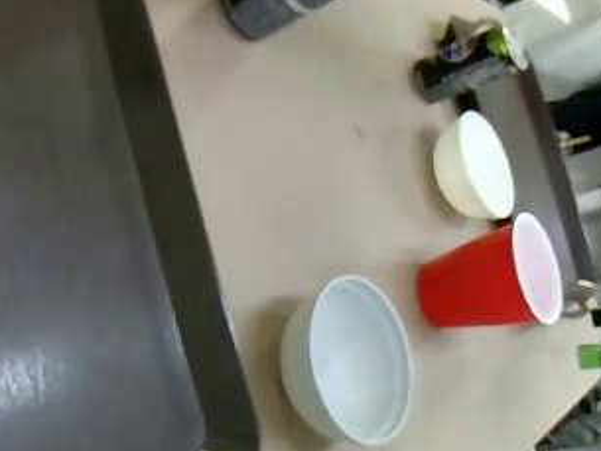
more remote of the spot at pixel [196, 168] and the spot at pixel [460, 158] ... spot at pixel [460, 158]
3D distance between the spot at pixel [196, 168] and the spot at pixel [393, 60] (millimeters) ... 344
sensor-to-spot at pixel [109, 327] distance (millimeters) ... 365
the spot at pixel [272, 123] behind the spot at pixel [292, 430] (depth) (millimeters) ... 77
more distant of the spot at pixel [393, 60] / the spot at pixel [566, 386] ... spot at pixel [566, 386]
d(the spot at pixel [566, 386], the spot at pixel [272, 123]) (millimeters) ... 581
